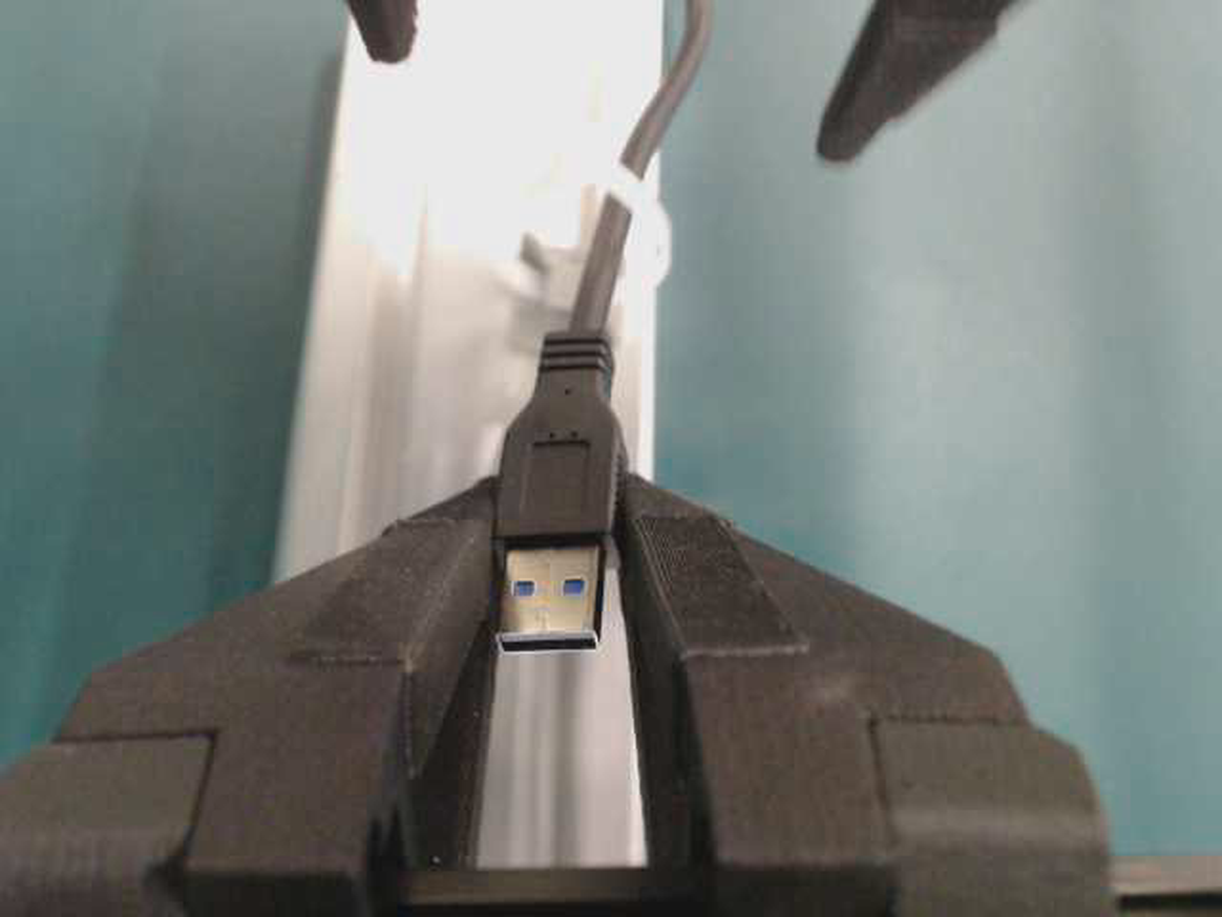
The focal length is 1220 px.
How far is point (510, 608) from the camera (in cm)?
14.5
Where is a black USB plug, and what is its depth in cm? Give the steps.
Location: (562, 459)
Opposite edges: (498, 485), (617, 500)
Size in the image = sqrt((617 - 498)**2 + (500 - 485)**2) = 120 px
Real size ~ 1.5 cm
Depth = focal length * real size / size in the image = 1220 * 1.5 / 120 = 15.2 cm
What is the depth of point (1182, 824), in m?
0.214
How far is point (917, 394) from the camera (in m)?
0.240
